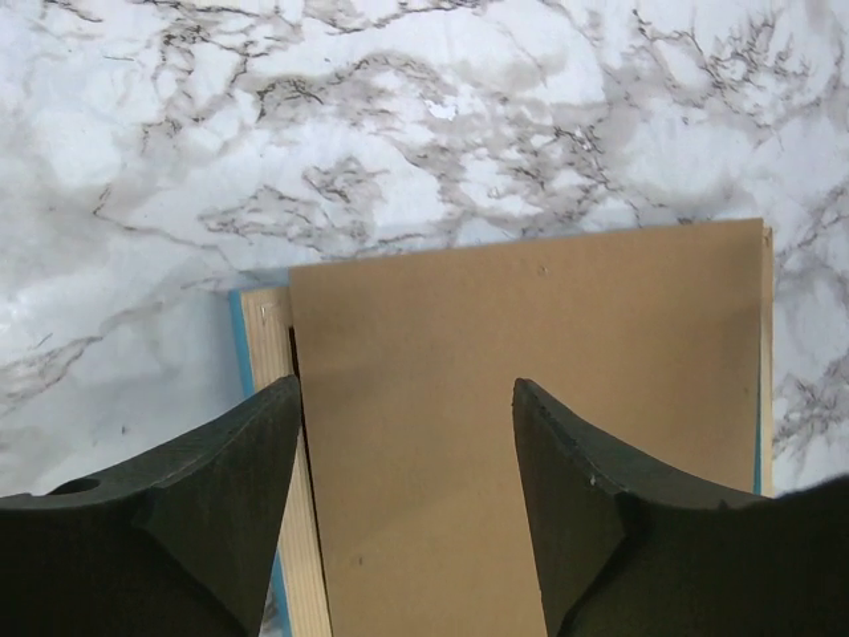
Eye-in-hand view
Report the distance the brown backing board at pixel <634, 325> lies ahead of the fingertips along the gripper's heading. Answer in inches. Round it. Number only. 4
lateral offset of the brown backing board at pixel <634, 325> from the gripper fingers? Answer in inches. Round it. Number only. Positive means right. +4
